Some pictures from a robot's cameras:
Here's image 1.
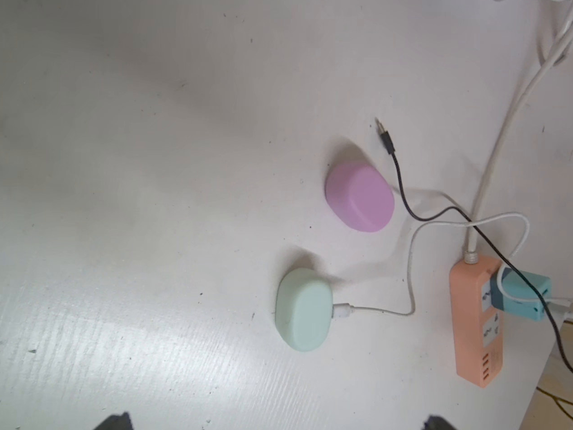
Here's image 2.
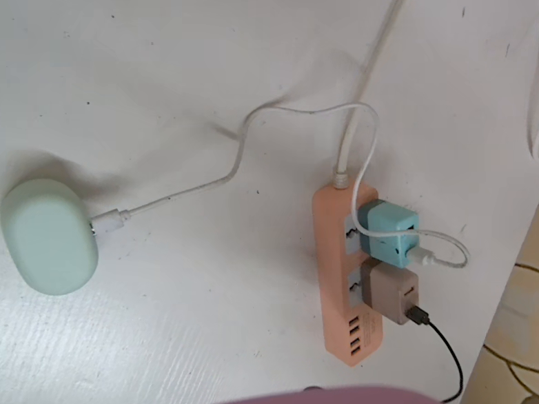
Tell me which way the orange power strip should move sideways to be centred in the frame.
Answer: left
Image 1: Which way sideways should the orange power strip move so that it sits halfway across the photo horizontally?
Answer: left
